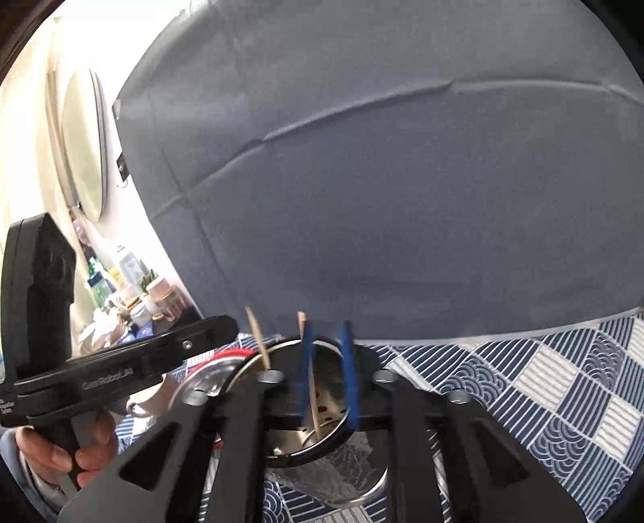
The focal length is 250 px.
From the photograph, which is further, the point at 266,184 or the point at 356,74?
the point at 266,184

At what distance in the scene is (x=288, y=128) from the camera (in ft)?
0.769

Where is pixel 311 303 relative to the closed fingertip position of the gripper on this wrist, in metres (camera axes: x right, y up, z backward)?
(-0.015, -0.016, -0.238)

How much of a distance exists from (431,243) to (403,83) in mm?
167

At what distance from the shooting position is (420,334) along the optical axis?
1.053 feet

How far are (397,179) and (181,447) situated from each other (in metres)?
0.251

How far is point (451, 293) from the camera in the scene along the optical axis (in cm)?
26.8

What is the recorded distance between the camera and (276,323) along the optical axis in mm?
431

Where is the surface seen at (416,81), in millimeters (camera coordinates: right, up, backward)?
(86, 168, -162)

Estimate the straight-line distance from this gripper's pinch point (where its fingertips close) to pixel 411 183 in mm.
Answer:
174

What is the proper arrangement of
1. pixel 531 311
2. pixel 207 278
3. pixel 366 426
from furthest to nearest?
pixel 207 278 → pixel 531 311 → pixel 366 426

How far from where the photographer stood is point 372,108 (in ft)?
0.634

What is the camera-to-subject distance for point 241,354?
0.354 m

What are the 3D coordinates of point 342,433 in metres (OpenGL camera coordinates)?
(0.012, -0.087, -0.110)

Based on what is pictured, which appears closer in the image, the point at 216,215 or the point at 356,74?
the point at 356,74

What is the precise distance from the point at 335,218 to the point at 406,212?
0.265 feet

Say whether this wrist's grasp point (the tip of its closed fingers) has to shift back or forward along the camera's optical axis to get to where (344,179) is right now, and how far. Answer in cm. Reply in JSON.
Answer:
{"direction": "forward", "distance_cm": 11.6}

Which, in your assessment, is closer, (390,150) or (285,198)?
(390,150)

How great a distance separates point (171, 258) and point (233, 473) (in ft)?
1.795

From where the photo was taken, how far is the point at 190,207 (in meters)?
0.364

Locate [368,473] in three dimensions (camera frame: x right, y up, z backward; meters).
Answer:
(0.037, -0.159, -0.141)

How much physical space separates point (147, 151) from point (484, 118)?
512 millimetres

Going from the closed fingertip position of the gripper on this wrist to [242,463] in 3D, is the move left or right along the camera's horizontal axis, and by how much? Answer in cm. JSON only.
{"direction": "left", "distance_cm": 2.1}

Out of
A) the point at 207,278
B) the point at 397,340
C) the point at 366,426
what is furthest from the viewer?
the point at 207,278

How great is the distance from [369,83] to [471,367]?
343mm

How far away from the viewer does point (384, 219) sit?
253 millimetres

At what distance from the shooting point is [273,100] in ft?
0.724
